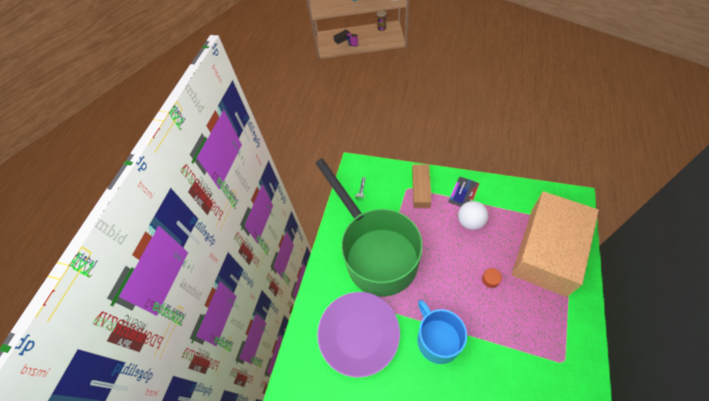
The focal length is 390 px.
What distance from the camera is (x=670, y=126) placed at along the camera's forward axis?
2.127 metres

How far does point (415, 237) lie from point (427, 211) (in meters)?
0.122

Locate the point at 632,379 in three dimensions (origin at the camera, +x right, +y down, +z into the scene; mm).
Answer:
(643, 415, 890)

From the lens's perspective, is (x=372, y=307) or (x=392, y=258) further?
(x=392, y=258)

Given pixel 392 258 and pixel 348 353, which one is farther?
pixel 392 258

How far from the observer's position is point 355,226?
86.5 centimetres

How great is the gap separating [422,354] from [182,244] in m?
0.553

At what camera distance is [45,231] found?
2.117 meters

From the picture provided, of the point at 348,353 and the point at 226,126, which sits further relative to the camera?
the point at 226,126

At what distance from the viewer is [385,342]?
0.786 m

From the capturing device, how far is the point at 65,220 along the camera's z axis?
214.5 centimetres

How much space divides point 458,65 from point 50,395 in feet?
8.342

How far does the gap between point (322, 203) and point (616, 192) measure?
150.1 cm

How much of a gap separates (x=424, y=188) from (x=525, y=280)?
1.000 feet

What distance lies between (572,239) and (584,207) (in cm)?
8.6

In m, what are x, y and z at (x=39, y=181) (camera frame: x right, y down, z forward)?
(-1.880, -0.113, 2.309)

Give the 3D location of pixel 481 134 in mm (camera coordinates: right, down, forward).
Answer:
(727, -379, 2211)

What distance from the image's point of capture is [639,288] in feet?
3.022

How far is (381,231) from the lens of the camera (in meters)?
0.922

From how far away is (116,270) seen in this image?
0.663 m

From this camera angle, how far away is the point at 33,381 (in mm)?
546
